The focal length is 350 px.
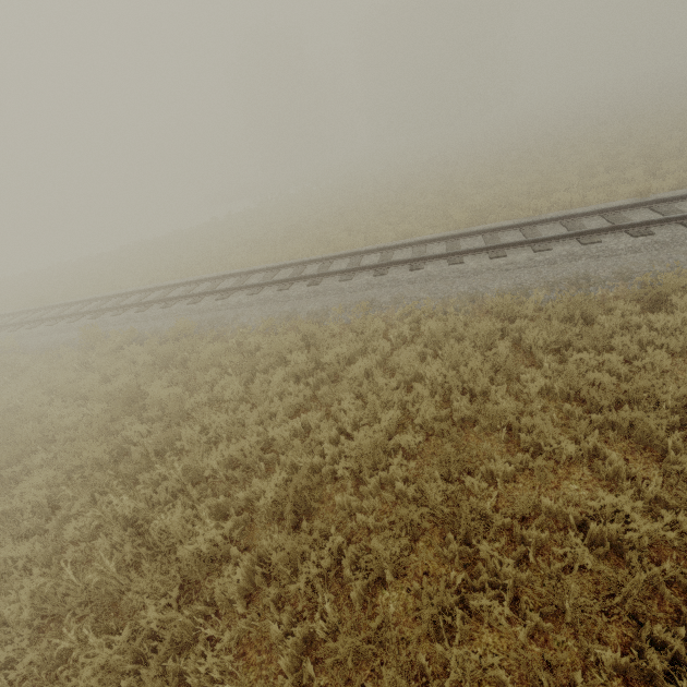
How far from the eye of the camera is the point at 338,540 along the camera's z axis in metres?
4.25

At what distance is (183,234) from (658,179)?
29513 mm

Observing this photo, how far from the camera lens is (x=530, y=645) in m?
3.38

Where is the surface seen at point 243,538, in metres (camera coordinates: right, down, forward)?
(-1.45, 2.84, 5.08)

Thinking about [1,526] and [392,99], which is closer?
[1,526]

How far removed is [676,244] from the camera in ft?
25.9

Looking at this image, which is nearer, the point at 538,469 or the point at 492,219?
the point at 538,469

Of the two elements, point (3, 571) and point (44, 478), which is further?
point (44, 478)

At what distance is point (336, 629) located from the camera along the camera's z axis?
3.87 meters

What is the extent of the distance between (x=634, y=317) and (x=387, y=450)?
532 cm

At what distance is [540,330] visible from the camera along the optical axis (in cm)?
700

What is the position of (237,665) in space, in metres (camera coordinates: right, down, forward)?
(-1.17, 3.54, 3.82)

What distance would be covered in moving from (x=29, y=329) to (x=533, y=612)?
766 inches

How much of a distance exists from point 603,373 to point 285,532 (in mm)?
5297

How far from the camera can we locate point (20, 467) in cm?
727

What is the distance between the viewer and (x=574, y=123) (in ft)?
93.0

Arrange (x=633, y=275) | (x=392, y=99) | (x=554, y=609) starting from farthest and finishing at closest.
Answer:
(x=392, y=99)
(x=633, y=275)
(x=554, y=609)

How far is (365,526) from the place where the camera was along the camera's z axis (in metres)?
4.74

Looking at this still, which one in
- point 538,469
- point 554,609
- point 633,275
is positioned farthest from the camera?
point 633,275
